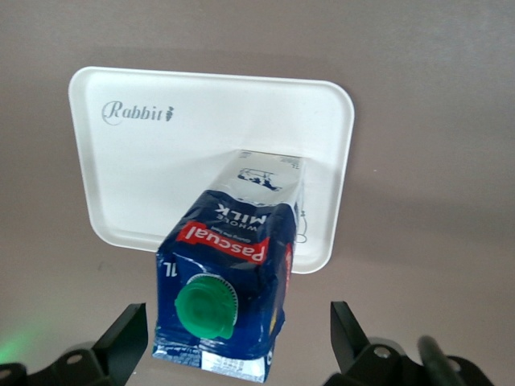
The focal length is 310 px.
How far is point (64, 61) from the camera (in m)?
0.339
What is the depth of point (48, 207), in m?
0.417
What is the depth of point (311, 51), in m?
0.295
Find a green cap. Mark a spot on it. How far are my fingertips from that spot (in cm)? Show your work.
Where the fingertips would meet: pixel (238, 307), depth ~ 16.4 cm
Green cap: pixel (206, 305), depth ~ 16.2 cm
Forward = object depth - fingertip depth = 16.2 - 16.4 = -0.2 cm
Right of the fingertips ~ -1.7 cm
Down from the fingertips ~ -0.2 cm
Total distance = sqrt(forward**2 + right**2 + down**2) = sqrt((-0.2)**2 + (-1.7)**2 + (-0.2)**2) = 1.7 cm
